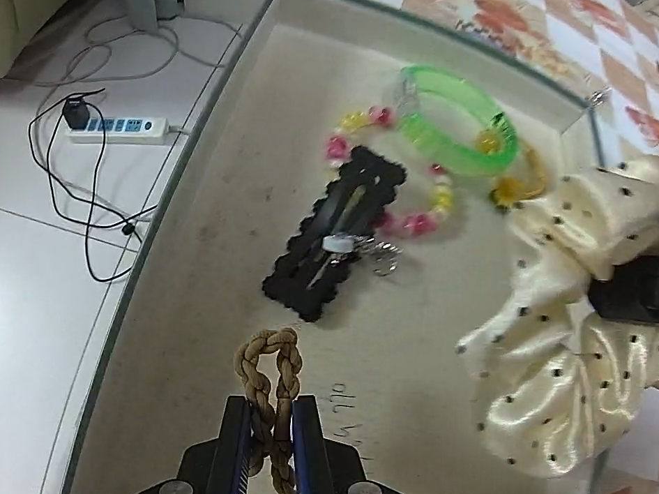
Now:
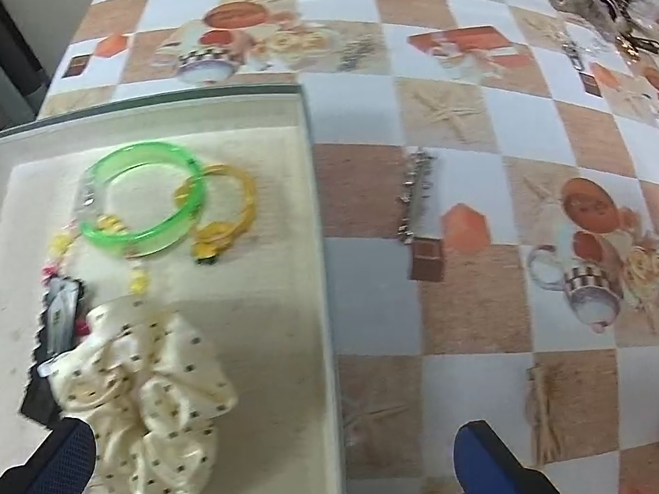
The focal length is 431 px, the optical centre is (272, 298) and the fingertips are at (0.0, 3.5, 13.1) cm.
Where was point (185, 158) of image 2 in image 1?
[494, 109]
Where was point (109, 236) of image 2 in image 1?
[440, 138]
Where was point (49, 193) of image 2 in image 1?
[330, 70]
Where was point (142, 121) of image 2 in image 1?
[441, 54]
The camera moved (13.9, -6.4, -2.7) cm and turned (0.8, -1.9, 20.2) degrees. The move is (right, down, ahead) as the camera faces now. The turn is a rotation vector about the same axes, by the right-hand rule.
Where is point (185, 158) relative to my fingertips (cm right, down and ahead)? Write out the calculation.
Match in image 1: (494, 109)
Lens distortion: too large to triangulate
Depth by eye ≈ 23.3 cm
Right of the camera ≈ -5.0 cm
Down from the camera ≈ -7.9 cm
From the fingertips = (right, down, depth) − fingertips = (-5.0, -7.9, 23.3) − (0.0, 3.5, 13.1) = (-5.0, -11.4, 10.2) cm
Would closing now pinch that exact spot? no
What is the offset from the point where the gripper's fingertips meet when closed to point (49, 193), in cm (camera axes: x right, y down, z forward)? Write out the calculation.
Match in image 1: (330, 70)
Lens distortion: too large to triangulate
Depth by eye ≈ 25.0 cm
Right of the camera ≈ -14.7 cm
Down from the camera ≈ -6.9 cm
From the fingertips = (right, down, depth) − fingertips = (-14.7, -6.9, 25.0) − (0.0, 3.5, 13.1) = (-14.7, -10.4, 11.9) cm
Would closing now pinch that exact spot? no
